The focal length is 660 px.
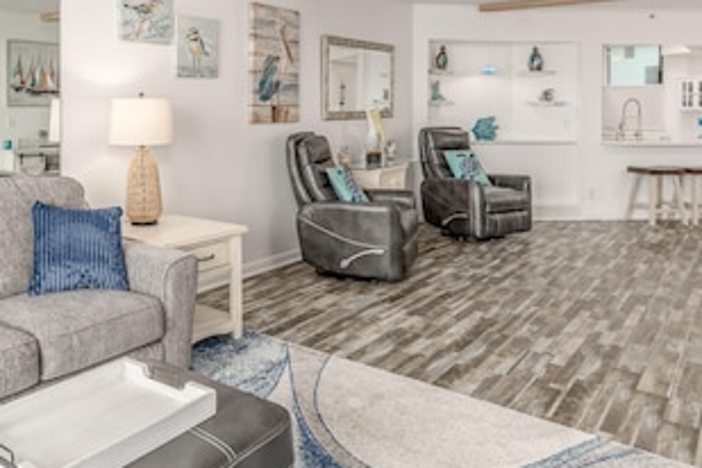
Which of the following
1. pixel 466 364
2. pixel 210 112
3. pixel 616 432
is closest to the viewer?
pixel 616 432

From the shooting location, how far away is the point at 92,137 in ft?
11.8

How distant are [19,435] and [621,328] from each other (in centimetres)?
351

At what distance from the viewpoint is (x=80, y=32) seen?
3.43 m

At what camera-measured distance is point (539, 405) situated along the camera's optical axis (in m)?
3.07

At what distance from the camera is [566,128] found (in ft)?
26.7

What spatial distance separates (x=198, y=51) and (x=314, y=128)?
1615 millimetres

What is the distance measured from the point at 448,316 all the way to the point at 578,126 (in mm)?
4685

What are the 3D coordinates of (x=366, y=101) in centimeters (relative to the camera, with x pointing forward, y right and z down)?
(659, 13, -134)

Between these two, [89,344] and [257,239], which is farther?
[257,239]

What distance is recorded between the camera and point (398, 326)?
13.1 feet

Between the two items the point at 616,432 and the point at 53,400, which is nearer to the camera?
the point at 53,400

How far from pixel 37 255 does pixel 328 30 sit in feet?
12.6

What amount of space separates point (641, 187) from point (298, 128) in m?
4.57

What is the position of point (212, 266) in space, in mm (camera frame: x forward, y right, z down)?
(3552, -766, 171)

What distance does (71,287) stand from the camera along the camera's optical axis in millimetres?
2671

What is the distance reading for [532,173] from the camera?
8.15 metres

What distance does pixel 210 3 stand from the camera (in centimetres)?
437

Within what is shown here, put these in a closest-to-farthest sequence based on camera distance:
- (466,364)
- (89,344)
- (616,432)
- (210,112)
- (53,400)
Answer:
1. (53,400)
2. (89,344)
3. (616,432)
4. (466,364)
5. (210,112)

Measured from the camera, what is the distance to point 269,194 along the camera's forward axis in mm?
5245

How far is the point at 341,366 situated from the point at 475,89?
215 inches

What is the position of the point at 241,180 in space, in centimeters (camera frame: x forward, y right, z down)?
(491, -84, -41)
